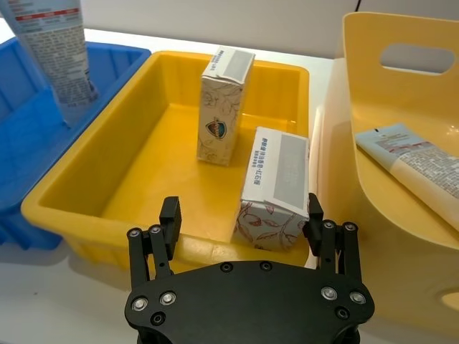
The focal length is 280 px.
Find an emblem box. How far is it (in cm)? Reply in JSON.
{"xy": [224, 101], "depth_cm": 22.8}
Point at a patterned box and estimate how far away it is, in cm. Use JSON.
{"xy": [275, 188], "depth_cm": 14.1}
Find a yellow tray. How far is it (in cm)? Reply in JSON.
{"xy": [100, 183], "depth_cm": 23.8}
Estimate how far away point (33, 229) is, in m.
0.198
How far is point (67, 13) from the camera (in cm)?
23.7
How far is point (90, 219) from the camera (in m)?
0.168
